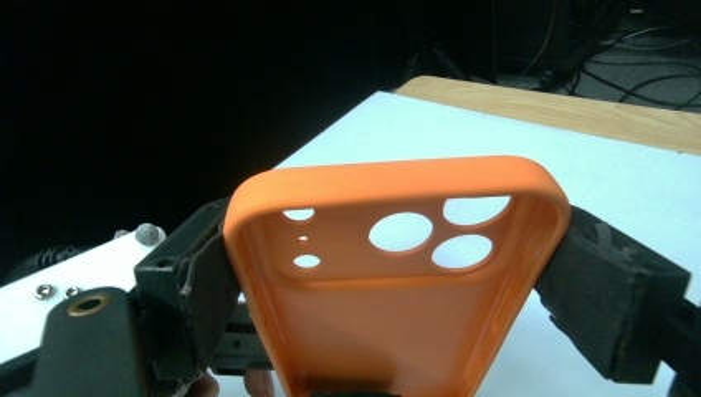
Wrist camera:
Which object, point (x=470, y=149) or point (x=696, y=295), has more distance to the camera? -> point (x=470, y=149)
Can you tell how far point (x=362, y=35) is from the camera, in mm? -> about 1326 mm
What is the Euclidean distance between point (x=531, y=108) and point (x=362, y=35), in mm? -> about 1000 mm
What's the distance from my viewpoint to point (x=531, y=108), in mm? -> about 471 mm
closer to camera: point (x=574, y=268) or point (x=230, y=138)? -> point (x=574, y=268)
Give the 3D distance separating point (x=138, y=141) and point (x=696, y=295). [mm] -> about 977 mm
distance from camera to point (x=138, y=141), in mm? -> about 850 mm
